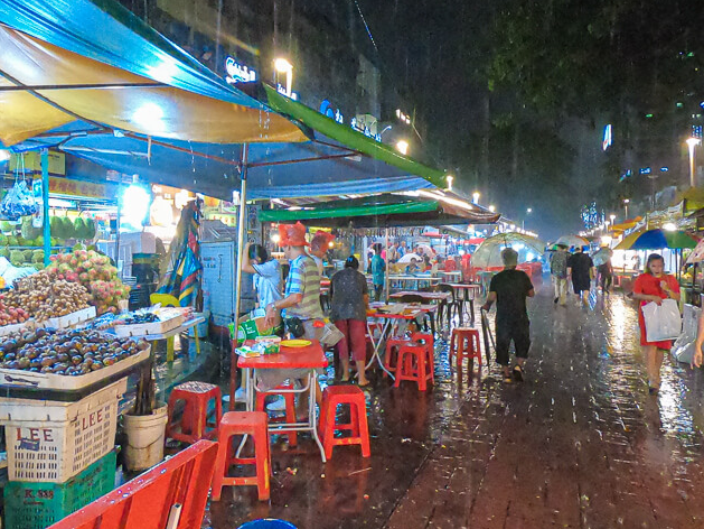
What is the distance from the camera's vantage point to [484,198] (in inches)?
1823

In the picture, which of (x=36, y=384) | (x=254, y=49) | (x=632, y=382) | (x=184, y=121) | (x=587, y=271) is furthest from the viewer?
(x=254, y=49)

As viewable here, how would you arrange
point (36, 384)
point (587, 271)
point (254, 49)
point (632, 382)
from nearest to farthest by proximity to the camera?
point (36, 384) < point (632, 382) < point (587, 271) < point (254, 49)

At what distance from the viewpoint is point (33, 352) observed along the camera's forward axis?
13.4 feet

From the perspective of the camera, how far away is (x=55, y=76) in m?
3.99

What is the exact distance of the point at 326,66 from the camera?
34.8 metres

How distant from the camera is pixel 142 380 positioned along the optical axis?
204 inches

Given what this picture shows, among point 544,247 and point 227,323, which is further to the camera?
point 544,247

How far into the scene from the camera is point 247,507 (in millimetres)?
4526

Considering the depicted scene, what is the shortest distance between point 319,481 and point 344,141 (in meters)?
2.96

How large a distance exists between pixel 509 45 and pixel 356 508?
1271 centimetres

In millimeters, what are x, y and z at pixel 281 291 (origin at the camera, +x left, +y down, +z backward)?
(1200, 450, -9557)

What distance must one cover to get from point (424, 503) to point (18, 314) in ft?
13.5

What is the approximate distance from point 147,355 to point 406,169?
3.22 meters

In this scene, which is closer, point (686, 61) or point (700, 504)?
point (700, 504)

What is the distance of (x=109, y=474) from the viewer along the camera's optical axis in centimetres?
441

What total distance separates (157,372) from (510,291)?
18.5 feet

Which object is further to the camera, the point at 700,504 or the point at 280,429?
the point at 280,429

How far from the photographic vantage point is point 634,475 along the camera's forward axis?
5.25 meters

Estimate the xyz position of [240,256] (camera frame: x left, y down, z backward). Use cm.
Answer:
(117, -10, -585)

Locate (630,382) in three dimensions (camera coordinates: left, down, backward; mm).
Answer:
(-4351, 1823, -8796)

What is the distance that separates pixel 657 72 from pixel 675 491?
11046 mm

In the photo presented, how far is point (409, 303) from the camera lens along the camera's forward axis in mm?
10965
